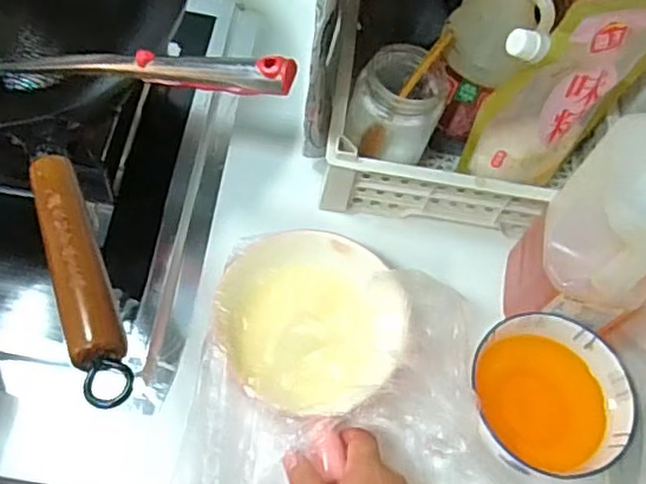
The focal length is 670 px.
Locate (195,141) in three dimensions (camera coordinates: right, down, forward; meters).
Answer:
(-0.124, -0.098, 0.648)

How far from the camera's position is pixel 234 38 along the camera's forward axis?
0.725 m

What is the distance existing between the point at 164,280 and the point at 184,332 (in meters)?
0.048

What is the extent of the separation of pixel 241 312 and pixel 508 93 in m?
0.270

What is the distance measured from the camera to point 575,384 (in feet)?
1.831

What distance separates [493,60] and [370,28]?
0.150m

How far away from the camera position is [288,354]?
0.502 metres

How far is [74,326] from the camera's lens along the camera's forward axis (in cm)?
36.9

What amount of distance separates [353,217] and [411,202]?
2.31 inches

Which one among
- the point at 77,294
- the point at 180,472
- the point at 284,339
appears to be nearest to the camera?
the point at 77,294

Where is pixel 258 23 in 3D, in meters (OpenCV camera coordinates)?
(-0.073, -0.244, 0.743)

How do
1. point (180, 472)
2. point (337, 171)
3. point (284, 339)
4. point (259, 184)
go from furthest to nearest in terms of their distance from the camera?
1. point (259, 184)
2. point (337, 171)
3. point (284, 339)
4. point (180, 472)

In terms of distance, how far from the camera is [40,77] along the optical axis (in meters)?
0.573

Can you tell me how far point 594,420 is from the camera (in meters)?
0.540

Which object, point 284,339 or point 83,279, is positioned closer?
point 83,279

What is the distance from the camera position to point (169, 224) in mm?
603

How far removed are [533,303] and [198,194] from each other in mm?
311

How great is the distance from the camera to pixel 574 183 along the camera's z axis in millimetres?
521

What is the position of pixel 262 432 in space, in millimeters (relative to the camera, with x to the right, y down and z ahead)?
(-42, 133, 470)

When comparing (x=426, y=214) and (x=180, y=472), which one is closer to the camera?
(x=180, y=472)

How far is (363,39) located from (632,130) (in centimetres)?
27.8

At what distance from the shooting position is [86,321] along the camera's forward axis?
14.60 inches
